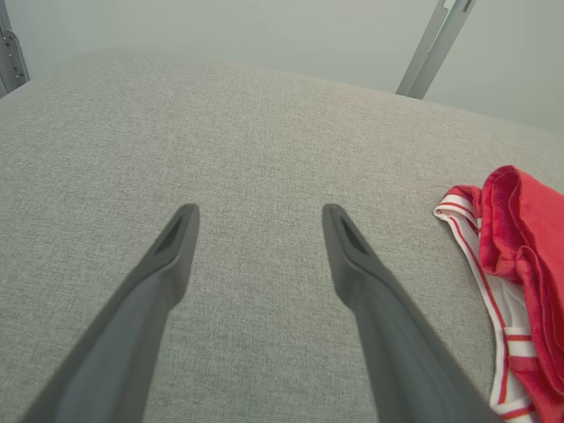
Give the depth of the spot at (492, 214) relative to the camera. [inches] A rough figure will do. 9
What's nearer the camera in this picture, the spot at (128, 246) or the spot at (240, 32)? spot at (128, 246)
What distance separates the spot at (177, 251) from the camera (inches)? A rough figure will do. 3
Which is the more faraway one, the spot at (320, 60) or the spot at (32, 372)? spot at (320, 60)
